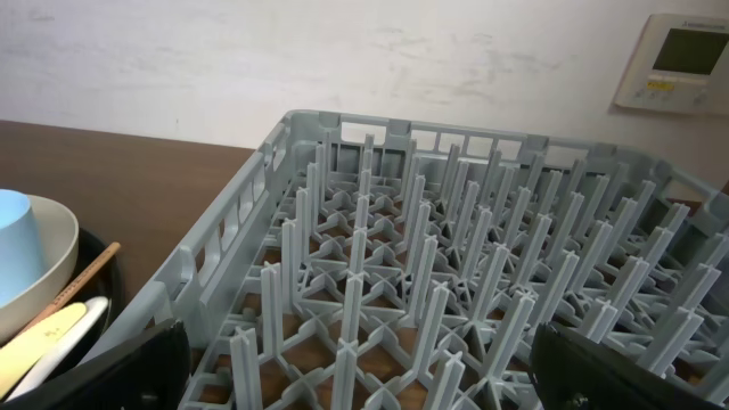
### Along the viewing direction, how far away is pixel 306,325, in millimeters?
It's about 289 millimeters away.

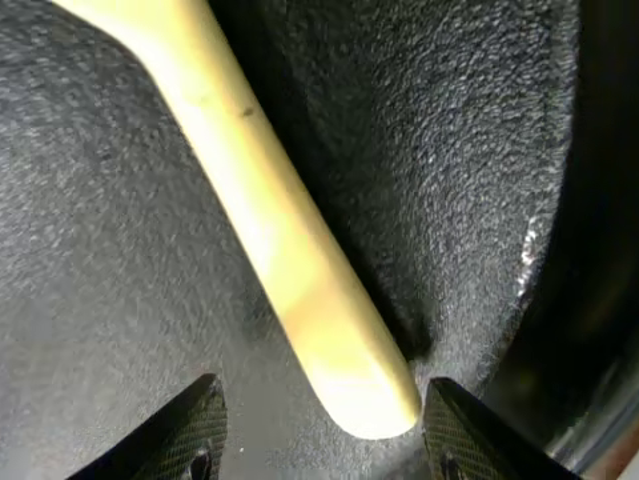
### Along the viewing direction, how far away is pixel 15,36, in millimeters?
It's about 63 millimeters away.

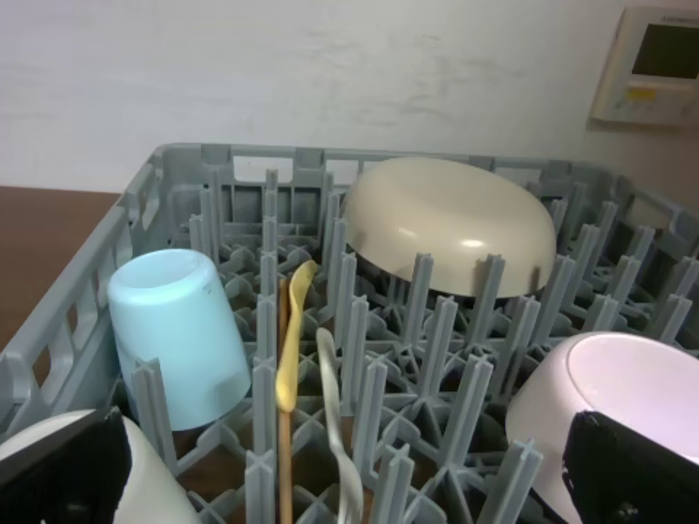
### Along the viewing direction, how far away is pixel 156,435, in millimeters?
It's about 241 millimeters away.

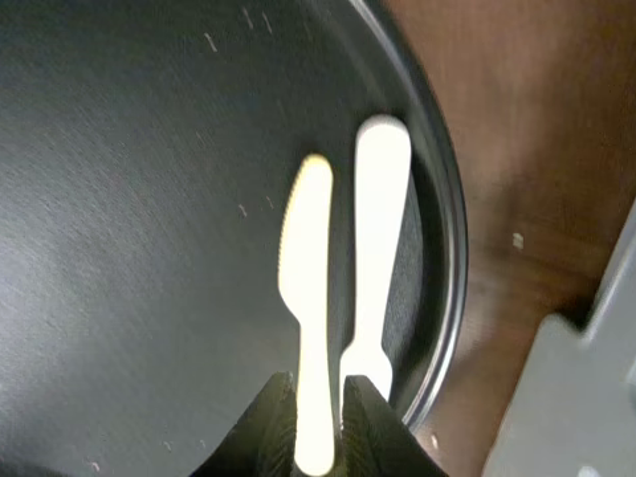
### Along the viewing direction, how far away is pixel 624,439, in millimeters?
It's about 141 millimeters away.

